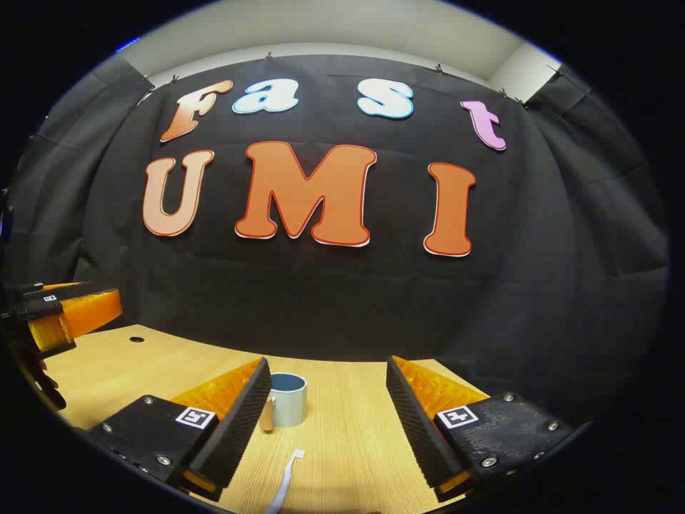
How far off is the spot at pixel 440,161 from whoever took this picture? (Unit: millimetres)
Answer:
That's 551 mm.
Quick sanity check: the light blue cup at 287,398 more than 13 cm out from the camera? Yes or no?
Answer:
Yes
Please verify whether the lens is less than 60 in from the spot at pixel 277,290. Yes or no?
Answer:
Yes
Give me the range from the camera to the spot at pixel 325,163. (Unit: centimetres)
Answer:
53.7 cm.
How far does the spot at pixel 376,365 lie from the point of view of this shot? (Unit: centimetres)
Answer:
Close to 57.0 cm.
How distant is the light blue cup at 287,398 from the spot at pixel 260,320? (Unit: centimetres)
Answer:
roughly 34.5 cm
